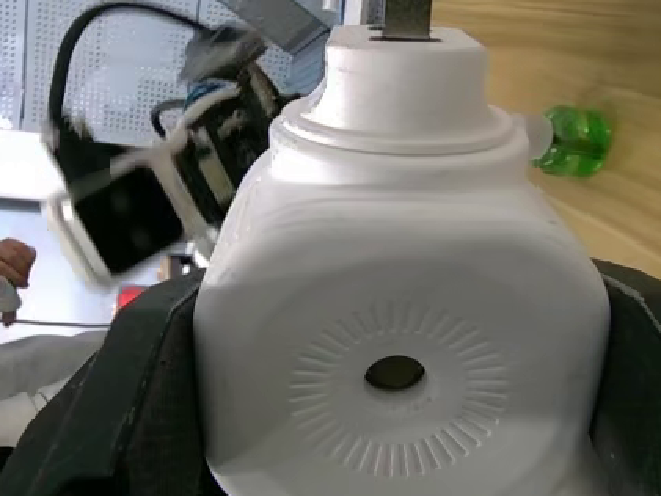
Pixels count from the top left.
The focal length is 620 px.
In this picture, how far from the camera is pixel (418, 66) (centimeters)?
7.3
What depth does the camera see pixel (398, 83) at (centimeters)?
7.4
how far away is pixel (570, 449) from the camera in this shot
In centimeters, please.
8.8
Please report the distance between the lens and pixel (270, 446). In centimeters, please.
8.8
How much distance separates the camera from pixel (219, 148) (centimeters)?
26.8
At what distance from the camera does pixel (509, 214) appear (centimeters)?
7.5
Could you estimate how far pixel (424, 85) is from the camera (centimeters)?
7.4
